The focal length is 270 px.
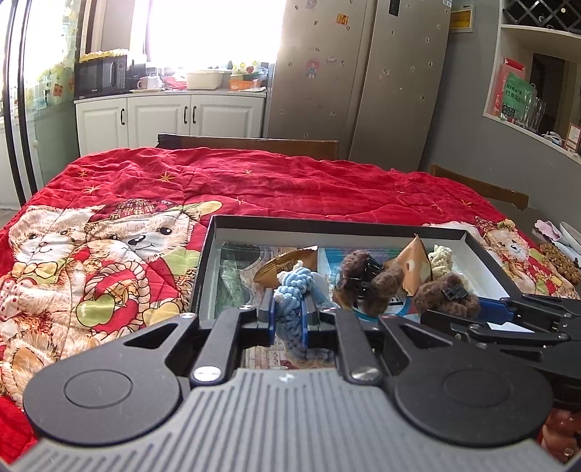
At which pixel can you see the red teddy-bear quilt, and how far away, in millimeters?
[127, 254], 241 millimeters

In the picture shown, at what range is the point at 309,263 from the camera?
0.684ft

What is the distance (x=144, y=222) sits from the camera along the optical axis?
29.1 cm

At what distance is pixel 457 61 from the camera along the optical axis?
42.06 inches

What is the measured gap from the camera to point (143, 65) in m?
1.452

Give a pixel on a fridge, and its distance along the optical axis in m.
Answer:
(363, 73), 1.146 m

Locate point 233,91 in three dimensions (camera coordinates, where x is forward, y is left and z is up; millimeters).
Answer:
(1492, 335, 859)

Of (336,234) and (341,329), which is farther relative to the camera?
(336,234)

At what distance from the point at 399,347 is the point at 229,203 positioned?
31.1 cm

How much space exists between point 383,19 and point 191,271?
1437mm

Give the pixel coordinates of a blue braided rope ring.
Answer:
[292,286]

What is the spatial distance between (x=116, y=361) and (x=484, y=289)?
13.77 inches

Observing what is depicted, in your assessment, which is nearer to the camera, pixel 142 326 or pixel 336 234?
pixel 142 326

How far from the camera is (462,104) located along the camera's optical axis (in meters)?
1.111

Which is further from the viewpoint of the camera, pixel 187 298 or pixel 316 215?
pixel 316 215

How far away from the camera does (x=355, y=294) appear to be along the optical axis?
216 millimetres

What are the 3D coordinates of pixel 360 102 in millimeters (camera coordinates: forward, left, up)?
(1232, -369, 653)

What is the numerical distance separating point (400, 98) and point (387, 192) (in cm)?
107.7

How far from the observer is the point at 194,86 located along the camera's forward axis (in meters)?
1.483

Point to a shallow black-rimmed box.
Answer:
[327, 226]

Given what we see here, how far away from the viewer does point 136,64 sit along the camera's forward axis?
54.32 inches
